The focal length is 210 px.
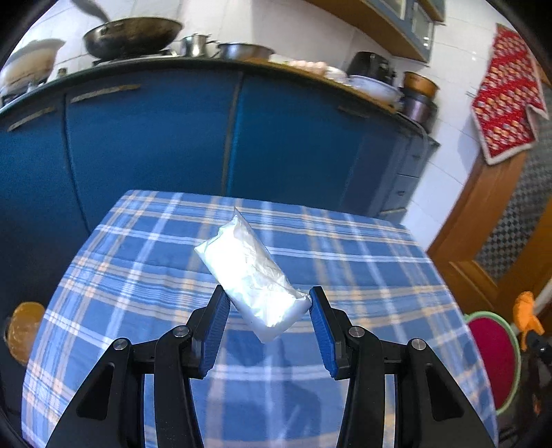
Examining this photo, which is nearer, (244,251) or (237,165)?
(244,251)

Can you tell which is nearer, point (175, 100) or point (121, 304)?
point (121, 304)

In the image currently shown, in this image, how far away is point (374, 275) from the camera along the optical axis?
268mm

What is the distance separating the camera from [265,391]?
13.8 cm

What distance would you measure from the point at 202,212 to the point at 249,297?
233mm

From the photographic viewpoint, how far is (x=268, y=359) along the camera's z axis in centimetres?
16.2

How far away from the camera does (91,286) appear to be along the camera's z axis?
0.553 feet

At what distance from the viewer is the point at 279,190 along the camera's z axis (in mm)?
626

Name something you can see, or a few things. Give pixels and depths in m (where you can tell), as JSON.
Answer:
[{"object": "bin", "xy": [493, 355]}, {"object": "peel", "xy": [526, 314]}, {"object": "wok", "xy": [133, 34]}, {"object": "checked tablecloth", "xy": [138, 276], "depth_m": 0.199}, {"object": "white plastic packet", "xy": [250, 274], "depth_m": 0.108}]

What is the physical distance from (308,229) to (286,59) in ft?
3.141

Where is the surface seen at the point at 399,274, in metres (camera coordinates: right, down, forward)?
(0.193, 0.059, 0.276)

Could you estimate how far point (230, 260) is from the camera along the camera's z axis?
112mm

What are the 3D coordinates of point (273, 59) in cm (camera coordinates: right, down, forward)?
(1.0, -83.1, 74.7)

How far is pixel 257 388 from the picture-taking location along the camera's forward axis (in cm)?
13.9

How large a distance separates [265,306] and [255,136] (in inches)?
18.31

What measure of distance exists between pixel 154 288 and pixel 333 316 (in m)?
0.183

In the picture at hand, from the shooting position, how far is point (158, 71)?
0.897ft

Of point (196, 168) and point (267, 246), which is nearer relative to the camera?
point (267, 246)
